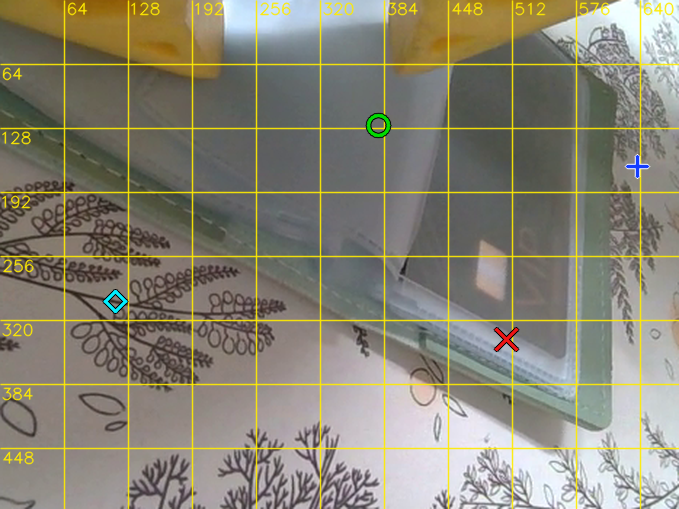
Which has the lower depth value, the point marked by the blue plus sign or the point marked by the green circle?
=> The point marked by the green circle.
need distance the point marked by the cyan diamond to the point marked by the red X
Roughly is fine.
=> 8cm.
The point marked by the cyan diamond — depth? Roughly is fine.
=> 8cm.
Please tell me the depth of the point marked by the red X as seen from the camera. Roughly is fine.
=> 12cm.
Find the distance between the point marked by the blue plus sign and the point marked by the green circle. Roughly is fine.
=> 13cm.
